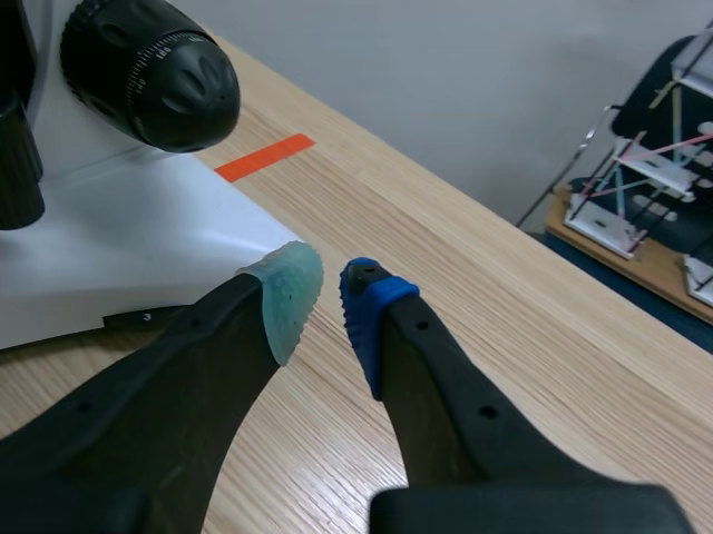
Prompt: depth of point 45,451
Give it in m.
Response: In camera coordinates, point 45,451 has a depth of 0.056m.

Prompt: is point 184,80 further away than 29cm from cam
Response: no

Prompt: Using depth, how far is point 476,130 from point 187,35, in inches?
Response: Point 476,130 and point 187,35 are 46.1in apart.

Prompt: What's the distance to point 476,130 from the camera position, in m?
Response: Along the camera's viewing axis, point 476,130 is 1.235m out.

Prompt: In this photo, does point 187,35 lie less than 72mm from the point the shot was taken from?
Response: no

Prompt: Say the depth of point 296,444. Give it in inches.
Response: The distance from the camera to point 296,444 is 8.8in.

